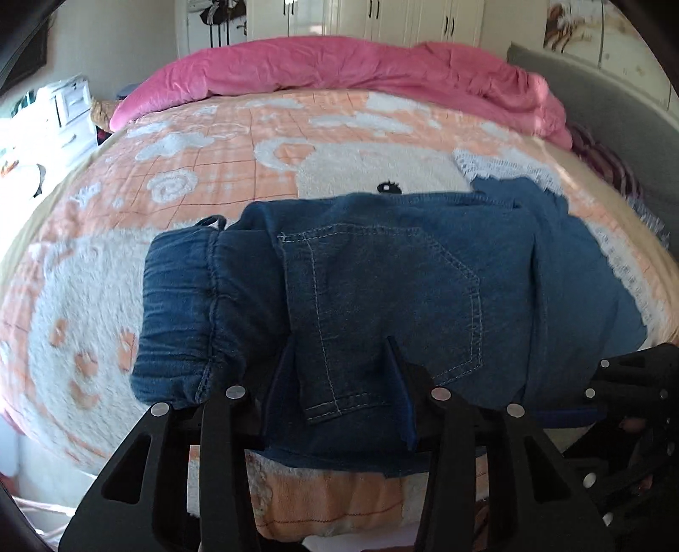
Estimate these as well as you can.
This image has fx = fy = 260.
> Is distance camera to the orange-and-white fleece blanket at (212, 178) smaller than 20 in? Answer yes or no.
Yes
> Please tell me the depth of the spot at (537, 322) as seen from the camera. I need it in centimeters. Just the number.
13.1
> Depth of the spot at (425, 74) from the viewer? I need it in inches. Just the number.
23.8
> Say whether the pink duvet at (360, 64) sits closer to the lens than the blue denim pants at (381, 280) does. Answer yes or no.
No
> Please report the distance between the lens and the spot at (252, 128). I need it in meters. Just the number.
0.338
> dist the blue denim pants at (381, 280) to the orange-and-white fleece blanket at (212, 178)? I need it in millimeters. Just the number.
217
